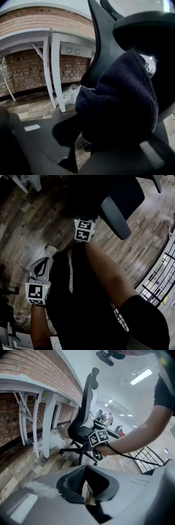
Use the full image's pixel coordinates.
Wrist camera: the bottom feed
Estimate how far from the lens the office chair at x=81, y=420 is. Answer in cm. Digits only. 44.9
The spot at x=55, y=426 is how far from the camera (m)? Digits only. 1.211
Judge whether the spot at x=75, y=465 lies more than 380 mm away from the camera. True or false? True.
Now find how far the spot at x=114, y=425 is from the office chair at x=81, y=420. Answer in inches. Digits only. 218.1
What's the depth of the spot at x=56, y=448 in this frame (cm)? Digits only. 75.0
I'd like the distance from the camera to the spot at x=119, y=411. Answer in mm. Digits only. 4412
